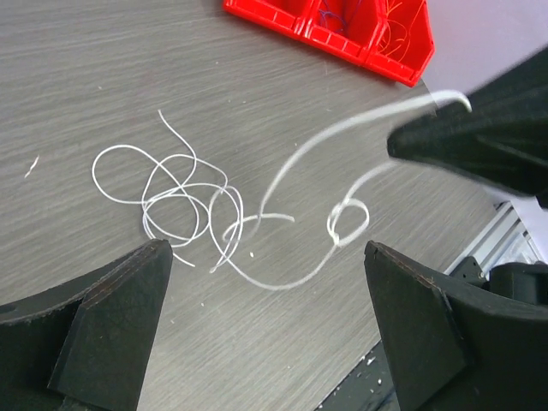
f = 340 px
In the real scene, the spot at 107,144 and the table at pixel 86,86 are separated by 70 mm, point to point.
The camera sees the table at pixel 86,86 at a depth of 361 mm.
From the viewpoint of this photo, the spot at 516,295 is 412 mm away.
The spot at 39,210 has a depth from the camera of 311 mm.
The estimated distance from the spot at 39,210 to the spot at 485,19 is 745 mm.
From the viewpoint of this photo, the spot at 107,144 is 356 mm away.
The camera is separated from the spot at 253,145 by 440 mm.
